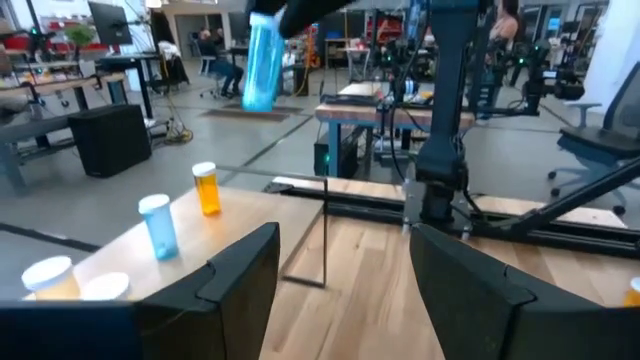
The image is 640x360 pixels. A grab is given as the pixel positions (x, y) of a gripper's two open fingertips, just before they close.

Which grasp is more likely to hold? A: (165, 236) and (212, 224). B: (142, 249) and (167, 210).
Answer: B

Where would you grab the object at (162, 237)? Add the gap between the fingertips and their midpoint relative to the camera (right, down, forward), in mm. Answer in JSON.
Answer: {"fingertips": [[123, 244], [192, 214]], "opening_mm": 70, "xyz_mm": [-160, 45, 319]}

